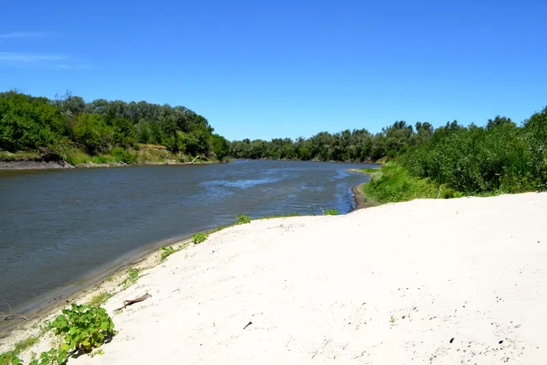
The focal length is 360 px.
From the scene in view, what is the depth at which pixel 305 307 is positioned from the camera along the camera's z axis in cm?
580

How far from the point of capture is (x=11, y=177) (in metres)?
43.0

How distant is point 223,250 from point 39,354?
5345 mm

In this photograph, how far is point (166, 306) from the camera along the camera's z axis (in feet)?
23.8

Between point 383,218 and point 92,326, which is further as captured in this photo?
point 383,218

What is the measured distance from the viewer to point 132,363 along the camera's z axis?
5363mm

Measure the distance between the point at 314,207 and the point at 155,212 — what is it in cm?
1118

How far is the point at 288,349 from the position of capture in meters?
4.84

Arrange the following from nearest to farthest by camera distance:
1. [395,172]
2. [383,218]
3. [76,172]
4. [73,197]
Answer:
[383,218], [73,197], [395,172], [76,172]

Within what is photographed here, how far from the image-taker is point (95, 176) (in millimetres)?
49594

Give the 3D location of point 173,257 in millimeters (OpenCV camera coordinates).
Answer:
(-3356, 2497, 12070)

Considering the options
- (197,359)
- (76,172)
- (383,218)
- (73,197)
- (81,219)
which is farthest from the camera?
(76,172)

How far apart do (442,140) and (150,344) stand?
2871 cm

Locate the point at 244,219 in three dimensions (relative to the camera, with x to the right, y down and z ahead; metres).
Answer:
(-1.36, 1.72, 16.83)

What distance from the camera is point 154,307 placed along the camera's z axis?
24.2 ft

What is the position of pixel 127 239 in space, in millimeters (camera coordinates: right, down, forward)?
(-6856, 2665, 16922)

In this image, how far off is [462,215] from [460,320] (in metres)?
5.46

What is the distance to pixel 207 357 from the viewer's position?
16.7 feet

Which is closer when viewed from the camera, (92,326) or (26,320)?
(92,326)

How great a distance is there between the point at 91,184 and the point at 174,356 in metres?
38.5

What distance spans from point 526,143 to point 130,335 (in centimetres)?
1710

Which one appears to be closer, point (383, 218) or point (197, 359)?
point (197, 359)

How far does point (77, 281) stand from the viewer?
38.0ft
